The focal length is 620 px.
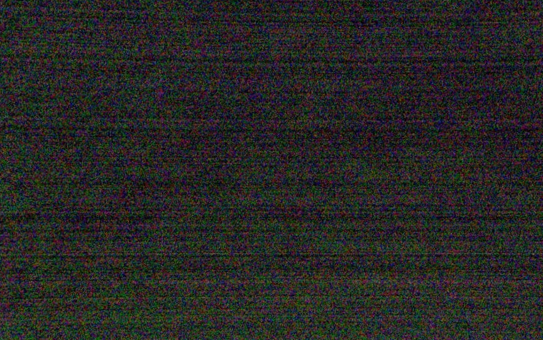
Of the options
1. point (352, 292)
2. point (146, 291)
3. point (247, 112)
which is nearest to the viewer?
point (352, 292)

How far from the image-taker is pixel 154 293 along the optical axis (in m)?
10.7

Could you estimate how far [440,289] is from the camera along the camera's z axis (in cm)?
710

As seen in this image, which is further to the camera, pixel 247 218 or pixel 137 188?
pixel 137 188

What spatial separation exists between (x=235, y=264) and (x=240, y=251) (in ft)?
1.77

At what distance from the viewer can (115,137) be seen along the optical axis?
35.2 ft

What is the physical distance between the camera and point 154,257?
11344 mm

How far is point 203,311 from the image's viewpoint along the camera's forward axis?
29.5 ft

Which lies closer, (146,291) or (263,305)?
(263,305)

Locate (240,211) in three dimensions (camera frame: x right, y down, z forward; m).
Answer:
(-0.47, 0.63, 9.77)

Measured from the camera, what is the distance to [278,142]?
378 inches

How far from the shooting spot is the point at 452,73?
24.5 feet

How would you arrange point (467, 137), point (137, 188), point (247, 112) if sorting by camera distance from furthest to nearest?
point (137, 188), point (247, 112), point (467, 137)

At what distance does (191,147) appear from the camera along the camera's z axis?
10684 mm

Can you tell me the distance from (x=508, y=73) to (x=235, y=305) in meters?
4.86

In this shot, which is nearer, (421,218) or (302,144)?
(421,218)

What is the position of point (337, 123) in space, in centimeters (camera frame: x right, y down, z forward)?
(93, -62, 860)

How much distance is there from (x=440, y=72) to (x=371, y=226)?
217 cm

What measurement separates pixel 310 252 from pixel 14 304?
9749 millimetres

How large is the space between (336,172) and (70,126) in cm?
485

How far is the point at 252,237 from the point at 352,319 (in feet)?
8.47

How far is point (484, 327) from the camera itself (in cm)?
607

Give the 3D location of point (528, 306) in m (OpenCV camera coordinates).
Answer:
(2.70, 1.38, 6.14)
